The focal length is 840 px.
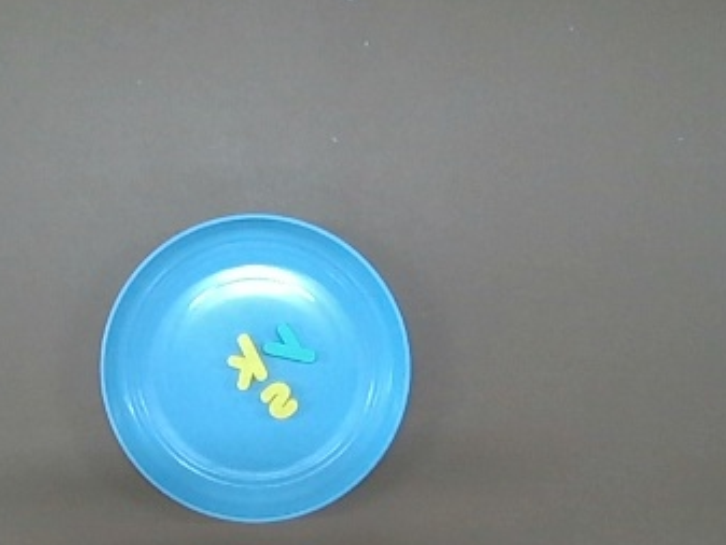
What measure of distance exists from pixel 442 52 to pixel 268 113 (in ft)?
0.398

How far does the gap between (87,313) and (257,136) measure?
0.162 m

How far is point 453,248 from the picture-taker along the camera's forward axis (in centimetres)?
57.1

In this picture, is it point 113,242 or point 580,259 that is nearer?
point 113,242

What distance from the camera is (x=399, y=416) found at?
21.19 inches

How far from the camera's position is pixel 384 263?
56.4 centimetres

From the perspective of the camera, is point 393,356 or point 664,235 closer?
point 393,356

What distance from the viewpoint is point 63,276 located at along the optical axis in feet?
1.749

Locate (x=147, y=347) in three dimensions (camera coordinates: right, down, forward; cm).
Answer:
(-14.0, 4.9, 52.9)

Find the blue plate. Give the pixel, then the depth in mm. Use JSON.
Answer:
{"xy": [192, 449], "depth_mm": 533}

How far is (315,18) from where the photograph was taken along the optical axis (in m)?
0.561

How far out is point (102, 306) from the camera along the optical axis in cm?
53.6

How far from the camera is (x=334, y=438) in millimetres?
546

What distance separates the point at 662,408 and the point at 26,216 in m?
0.446

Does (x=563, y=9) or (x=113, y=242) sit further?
(x=563, y=9)

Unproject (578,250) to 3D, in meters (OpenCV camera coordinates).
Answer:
(0.142, -0.013, 0.583)

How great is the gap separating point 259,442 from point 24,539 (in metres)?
0.172

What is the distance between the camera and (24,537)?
52.5cm
